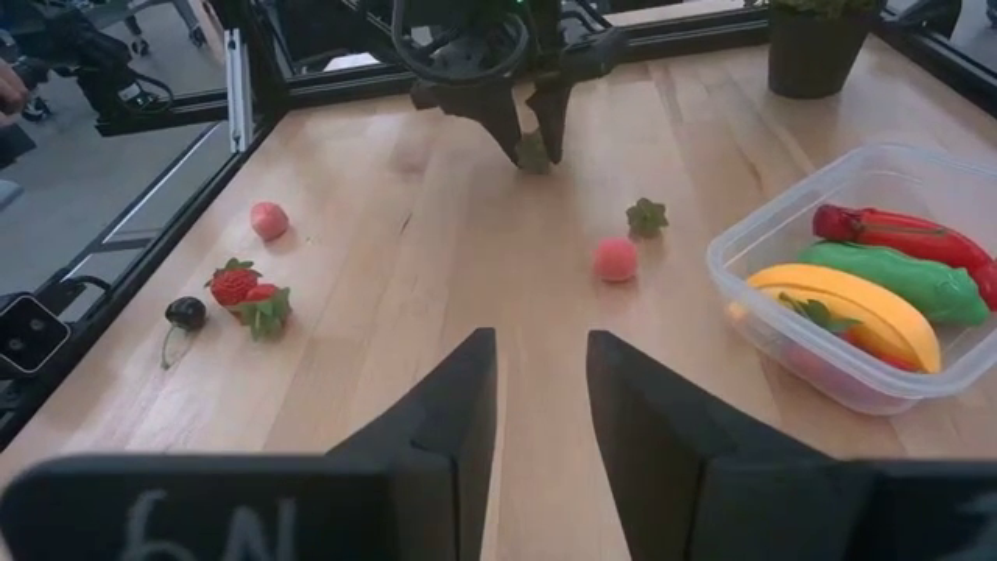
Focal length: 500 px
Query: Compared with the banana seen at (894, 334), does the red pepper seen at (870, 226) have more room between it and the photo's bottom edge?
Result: Yes
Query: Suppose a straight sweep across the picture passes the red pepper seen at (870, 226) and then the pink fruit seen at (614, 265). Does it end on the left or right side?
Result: Left
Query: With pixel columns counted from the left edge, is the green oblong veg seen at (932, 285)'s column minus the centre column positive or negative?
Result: Positive
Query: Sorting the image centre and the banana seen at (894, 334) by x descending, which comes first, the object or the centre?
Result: The object
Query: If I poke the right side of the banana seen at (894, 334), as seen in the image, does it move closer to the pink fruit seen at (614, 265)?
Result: Yes
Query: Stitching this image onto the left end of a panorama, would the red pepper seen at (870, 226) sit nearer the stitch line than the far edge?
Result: Yes
